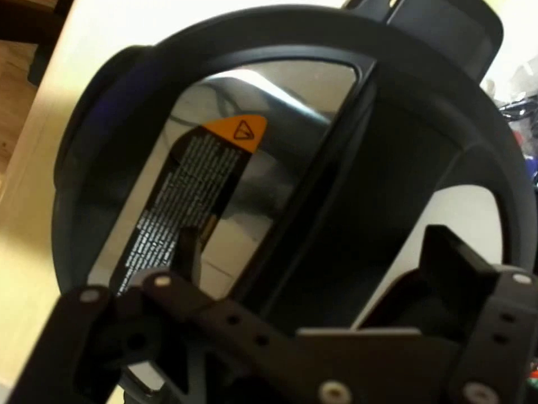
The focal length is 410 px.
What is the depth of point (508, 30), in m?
0.402
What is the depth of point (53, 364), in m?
0.085
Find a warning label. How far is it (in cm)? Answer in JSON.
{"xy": [200, 175], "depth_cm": 19.6}
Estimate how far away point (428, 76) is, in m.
0.178
